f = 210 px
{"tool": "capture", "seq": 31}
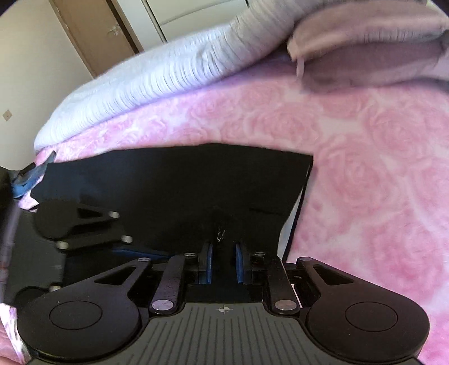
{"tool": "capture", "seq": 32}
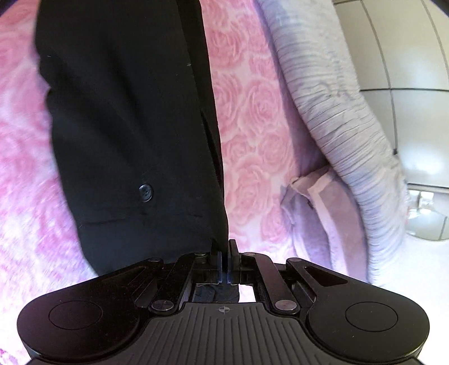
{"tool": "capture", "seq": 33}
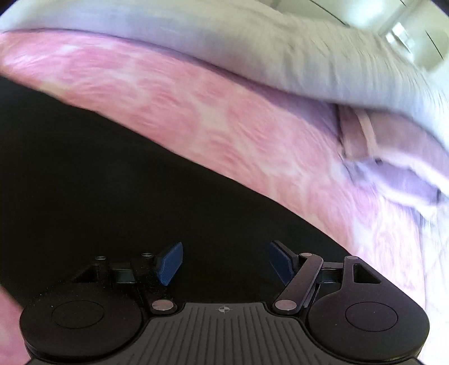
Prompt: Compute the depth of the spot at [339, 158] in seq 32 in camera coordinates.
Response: about 42.0 centimetres

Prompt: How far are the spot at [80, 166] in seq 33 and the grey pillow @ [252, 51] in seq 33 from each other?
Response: about 33.5 centimetres

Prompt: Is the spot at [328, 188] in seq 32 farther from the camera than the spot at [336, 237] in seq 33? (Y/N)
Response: Y

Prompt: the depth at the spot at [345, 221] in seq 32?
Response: about 42.3 centimetres

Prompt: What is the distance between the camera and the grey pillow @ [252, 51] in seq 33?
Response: about 30.5 centimetres

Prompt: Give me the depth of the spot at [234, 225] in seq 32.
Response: about 39.2 centimetres

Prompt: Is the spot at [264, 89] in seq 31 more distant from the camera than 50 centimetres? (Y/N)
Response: N

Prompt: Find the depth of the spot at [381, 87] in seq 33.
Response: about 26.2 centimetres

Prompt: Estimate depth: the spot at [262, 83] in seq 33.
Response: about 38.3 centimetres

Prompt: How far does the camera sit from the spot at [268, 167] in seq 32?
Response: about 45.0 centimetres

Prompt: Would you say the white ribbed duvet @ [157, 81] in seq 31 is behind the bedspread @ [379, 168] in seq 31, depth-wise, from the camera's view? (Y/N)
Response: Y

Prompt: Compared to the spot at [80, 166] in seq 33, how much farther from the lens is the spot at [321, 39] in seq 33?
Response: about 7.2 centimetres

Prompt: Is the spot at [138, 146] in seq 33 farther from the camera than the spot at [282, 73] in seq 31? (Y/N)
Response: N

